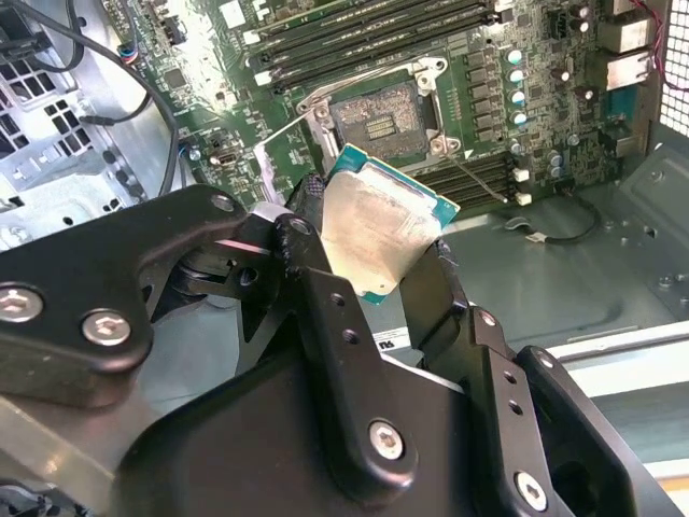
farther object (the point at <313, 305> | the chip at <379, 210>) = chip at <379, 210>
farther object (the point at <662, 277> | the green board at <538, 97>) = green board at <538, 97>
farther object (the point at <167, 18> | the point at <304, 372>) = point at <167, 18>
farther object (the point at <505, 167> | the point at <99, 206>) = point at <505, 167>
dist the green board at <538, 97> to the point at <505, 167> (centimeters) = 5
